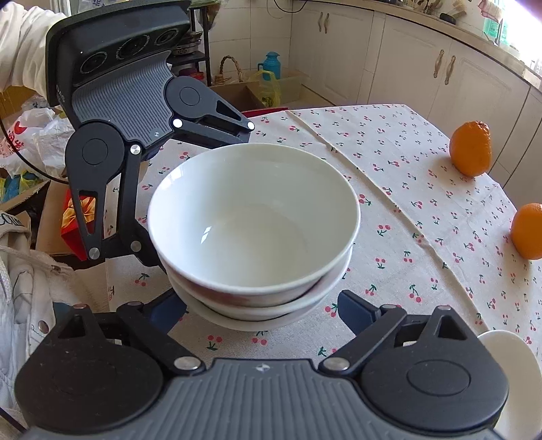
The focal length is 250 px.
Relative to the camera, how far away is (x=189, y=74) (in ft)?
4.099

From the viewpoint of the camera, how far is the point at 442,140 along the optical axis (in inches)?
14.29

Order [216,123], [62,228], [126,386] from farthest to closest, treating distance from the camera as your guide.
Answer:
1. [62,228]
2. [216,123]
3. [126,386]

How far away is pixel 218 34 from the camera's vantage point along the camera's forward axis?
1.273 m

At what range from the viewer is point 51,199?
526 mm

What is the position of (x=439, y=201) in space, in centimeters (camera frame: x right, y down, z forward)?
(22.7, -3.9, 26.3)

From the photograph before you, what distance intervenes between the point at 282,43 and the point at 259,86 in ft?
2.197

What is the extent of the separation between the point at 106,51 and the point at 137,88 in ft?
0.167

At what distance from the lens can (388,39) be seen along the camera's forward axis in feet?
2.691

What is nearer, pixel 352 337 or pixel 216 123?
pixel 352 337

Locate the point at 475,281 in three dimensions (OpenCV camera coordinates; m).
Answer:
(0.229, 0.053, 0.194)

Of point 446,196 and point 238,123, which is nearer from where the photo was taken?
point 238,123

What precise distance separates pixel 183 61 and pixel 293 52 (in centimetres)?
87.8

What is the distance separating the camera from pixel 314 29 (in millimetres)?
1208

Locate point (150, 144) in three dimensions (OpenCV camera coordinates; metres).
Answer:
(-0.075, -0.059, 0.150)

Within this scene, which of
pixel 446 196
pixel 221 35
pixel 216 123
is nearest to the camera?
pixel 216 123

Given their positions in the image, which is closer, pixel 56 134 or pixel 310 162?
pixel 310 162

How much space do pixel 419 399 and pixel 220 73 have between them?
6.122 feet

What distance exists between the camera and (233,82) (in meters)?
1.351

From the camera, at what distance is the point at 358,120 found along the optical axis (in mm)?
368

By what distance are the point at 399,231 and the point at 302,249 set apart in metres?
0.149

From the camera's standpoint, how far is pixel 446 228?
0.775ft

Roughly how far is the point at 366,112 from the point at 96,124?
1.390 ft
